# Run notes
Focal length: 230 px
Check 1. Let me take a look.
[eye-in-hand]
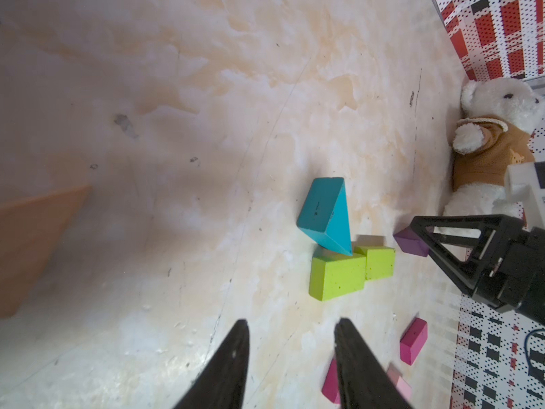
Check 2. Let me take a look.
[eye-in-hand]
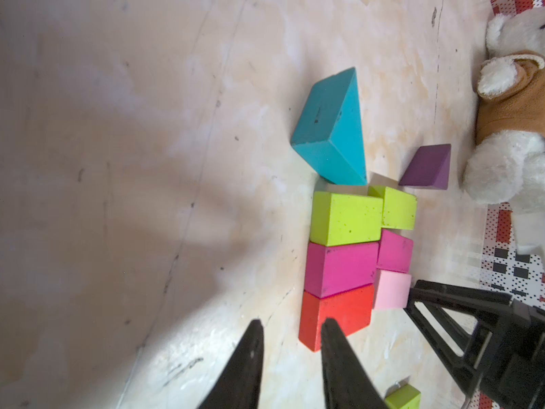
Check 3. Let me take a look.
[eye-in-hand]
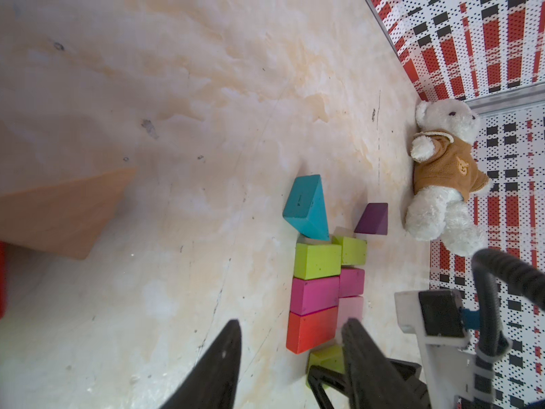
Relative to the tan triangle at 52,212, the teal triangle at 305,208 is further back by 10 centimeters.
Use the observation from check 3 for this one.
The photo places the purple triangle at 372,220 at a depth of 29 centimeters.
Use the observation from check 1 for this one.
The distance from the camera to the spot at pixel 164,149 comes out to 12 centimeters.
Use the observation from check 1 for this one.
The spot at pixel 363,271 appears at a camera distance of 21 centimeters.
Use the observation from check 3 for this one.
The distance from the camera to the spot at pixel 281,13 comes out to 21 centimeters.
